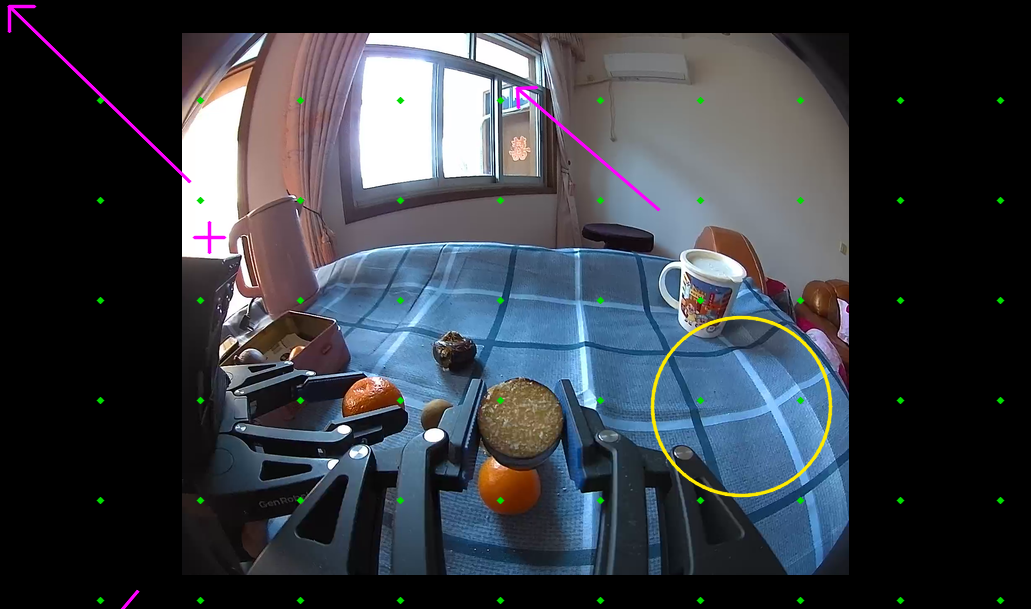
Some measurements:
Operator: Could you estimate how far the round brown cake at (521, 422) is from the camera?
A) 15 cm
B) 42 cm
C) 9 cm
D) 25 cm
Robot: C
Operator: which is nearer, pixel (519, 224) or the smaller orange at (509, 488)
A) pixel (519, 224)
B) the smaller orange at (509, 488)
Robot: B
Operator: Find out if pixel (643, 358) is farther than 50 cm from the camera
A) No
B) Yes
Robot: A
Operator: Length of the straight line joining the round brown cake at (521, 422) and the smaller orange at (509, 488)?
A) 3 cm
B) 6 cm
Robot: B
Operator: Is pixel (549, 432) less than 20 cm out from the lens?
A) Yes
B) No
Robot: A
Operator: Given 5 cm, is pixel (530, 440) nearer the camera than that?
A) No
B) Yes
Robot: A
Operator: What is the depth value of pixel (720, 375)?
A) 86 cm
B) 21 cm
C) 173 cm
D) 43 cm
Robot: B
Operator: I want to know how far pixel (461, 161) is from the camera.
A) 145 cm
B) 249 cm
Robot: A
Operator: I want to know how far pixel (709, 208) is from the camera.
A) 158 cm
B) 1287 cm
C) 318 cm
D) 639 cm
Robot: A
